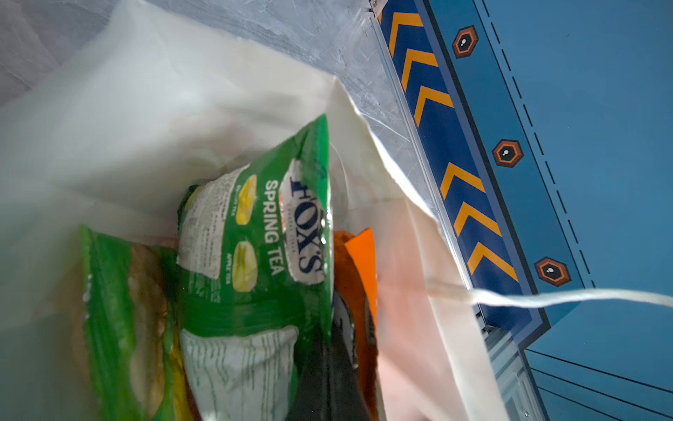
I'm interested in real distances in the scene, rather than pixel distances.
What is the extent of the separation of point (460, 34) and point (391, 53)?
0.171m

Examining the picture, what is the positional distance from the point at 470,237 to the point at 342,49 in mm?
438

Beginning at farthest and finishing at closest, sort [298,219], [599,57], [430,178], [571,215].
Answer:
1. [430,178]
2. [571,215]
3. [599,57]
4. [298,219]

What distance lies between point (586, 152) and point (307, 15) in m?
0.474

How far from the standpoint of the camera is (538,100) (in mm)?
349

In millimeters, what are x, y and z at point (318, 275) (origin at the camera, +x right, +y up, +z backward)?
(-4, -24, -90)

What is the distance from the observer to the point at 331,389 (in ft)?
0.214

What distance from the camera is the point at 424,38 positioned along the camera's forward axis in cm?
47.6

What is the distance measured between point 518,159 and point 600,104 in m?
0.107

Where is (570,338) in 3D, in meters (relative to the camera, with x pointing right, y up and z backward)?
(0.405, -0.206, -0.393)

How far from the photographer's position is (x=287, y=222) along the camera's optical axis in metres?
0.096

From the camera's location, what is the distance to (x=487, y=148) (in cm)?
42.8

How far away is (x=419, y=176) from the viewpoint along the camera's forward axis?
45.6cm

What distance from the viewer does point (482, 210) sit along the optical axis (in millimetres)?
465

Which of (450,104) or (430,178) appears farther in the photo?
(430,178)

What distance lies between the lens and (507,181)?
414 millimetres
